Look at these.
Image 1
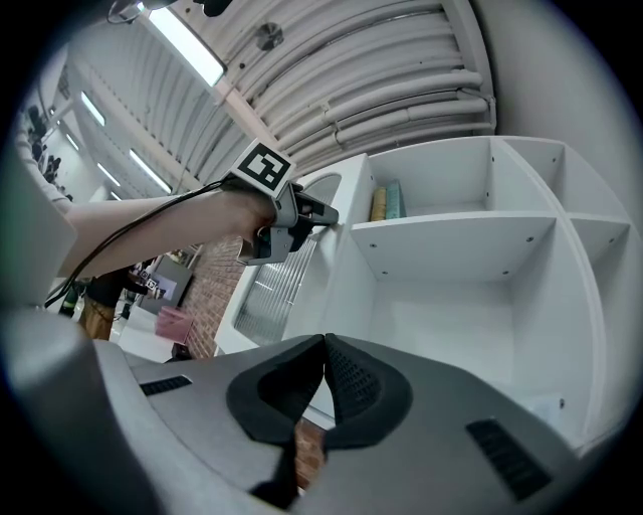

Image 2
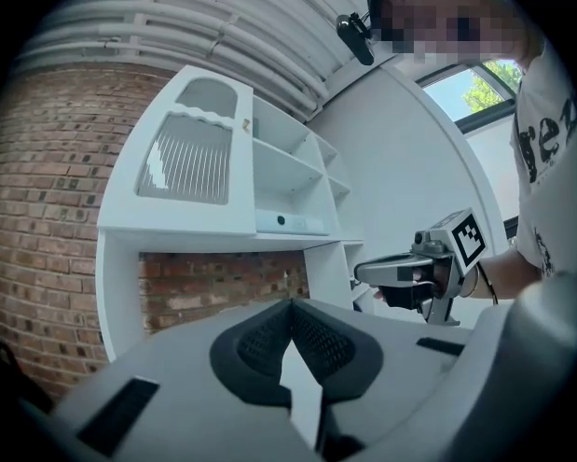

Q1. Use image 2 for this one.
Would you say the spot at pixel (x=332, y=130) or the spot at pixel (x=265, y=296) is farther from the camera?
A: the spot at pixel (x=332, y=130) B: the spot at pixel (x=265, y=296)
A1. A: the spot at pixel (x=332, y=130)

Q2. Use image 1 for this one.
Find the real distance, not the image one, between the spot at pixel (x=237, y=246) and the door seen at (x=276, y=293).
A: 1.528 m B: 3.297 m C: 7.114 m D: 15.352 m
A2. A: 1.528 m

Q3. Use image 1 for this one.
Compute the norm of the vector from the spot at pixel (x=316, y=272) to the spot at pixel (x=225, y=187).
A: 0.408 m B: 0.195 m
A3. B: 0.195 m

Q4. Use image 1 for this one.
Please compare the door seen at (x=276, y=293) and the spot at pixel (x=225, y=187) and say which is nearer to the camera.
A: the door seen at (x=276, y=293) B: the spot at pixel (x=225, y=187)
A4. B: the spot at pixel (x=225, y=187)

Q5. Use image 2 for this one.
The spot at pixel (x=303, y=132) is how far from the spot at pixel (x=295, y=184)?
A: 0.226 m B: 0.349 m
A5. B: 0.349 m

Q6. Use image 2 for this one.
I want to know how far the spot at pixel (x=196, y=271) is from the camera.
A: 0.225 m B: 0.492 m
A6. B: 0.492 m

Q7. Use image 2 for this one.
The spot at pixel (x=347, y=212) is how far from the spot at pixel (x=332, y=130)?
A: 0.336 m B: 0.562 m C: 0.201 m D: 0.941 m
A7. D: 0.941 m

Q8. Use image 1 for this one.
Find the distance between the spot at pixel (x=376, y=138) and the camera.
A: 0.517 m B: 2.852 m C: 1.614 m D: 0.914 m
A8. D: 0.914 m

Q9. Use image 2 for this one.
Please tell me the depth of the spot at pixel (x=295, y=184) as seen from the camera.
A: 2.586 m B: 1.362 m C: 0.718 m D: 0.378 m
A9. C: 0.718 m

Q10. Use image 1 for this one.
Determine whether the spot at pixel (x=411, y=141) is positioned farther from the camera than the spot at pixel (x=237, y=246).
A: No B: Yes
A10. A: No

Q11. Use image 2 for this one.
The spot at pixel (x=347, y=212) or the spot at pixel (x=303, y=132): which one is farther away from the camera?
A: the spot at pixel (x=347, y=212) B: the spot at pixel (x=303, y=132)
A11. A: the spot at pixel (x=347, y=212)

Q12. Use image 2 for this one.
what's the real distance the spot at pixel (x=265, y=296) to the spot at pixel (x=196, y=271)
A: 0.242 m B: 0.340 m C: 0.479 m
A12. B: 0.340 m

